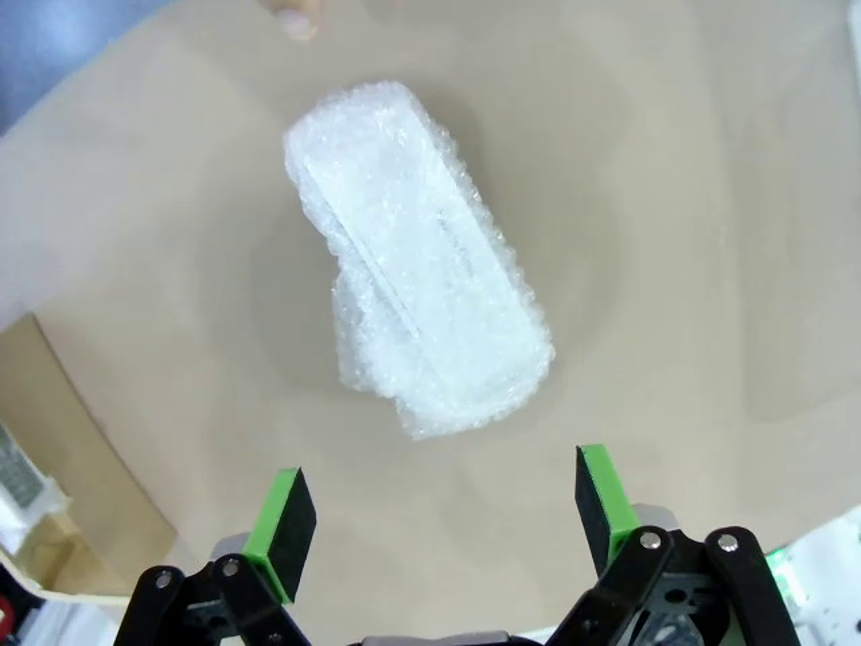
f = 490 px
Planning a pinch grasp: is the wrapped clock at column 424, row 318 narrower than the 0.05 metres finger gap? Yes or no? no
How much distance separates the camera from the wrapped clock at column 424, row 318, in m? Looks like 0.196 metres.
